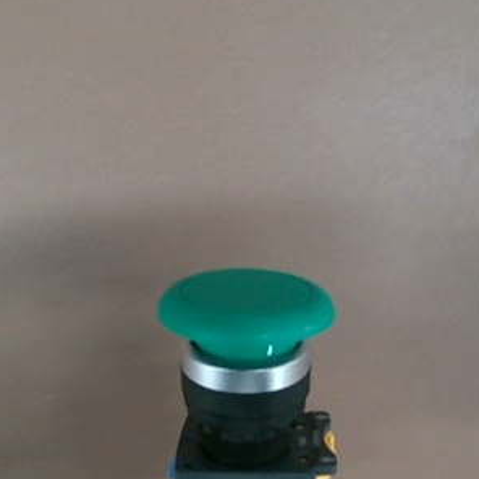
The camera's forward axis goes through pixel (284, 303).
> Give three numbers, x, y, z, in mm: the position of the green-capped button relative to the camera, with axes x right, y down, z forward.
(-8, 3, 132)
